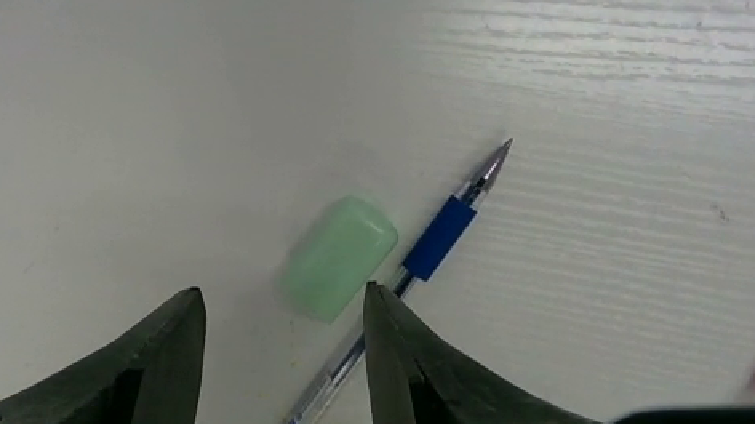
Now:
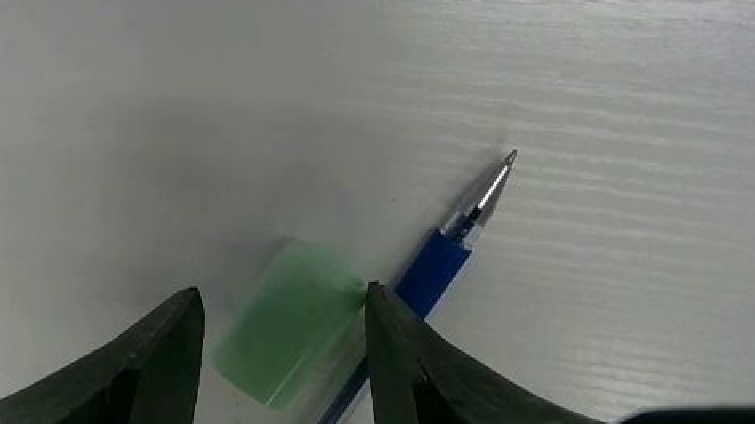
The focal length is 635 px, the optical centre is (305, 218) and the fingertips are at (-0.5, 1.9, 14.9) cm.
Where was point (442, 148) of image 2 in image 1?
[458, 135]
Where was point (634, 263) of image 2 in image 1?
[599, 229]
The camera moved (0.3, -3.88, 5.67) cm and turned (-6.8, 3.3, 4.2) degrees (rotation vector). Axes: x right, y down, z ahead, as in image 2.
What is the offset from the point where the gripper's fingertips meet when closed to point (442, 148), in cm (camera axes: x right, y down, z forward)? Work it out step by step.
In image 1: (458, 135)
Lens distortion: small
Corrected for the turn = (458, 135) rotated by (6.8, -3.3, -4.2) degrees = (414, 48)
Parallax in y = 48 - 148 = -100 px
Pixels from centre = 48 - 218 = -170 px
Depth = (focal length × move down - pixels from centre × move ahead) / parallax = (635 × (-3.88) - (-170) × 5.67) / (-100) = (-2463.8 - (-963.9)) / (-100) = -1499.9 / (-100) = 15.0 cm
Right of the camera = (x - centre x) × depth / focal length = (442 - 305) × 15.0 / 635 = 3.2 cm
Down from the camera = (y - centre y) × depth / focal length = (148 - 218) × 15.0 / 635 = -1.7 cm
Offset = (right, down, depth) - fingertips = (3.2, -1.7, 15.0) - (-0.5, 1.9, 14.9) = (3.7, -3.6, 0.1) cm
Would closing now pinch that exact spot? no
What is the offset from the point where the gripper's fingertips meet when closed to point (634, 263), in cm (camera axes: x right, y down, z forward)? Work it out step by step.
In image 1: (599, 229)
Lens distortion: small
Corrected for the turn = (599, 229) rotated by (6.8, -3.3, -4.2) degrees = (555, 134)
Parallax in y = 134 - 263 = -129 px
Pixels from centre = 134 - 218 = -84 px
Depth = (focal length × move down - pixels from centre × move ahead) / parallax = (635 × (-3.88) - (-84) × 5.67) / (-129) = (-2463.8 - (-476.28)) / (-129) = -1987.52 / (-129) = 15.4 cm
Right of the camera = (x - centre x) × depth / focal length = (634 - 305) × 15.4 / 635 = 8.0 cm
Down from the camera = (y - centre y) × depth / focal length = (263 - 218) × 15.4 / 635 = 1.1 cm
Offset = (right, down, depth) - fingertips = (8.0, 1.1, 15.4) - (-0.5, 1.9, 14.9) = (8.5, -0.8, 0.5) cm
Would closing now pinch that exact spot? no
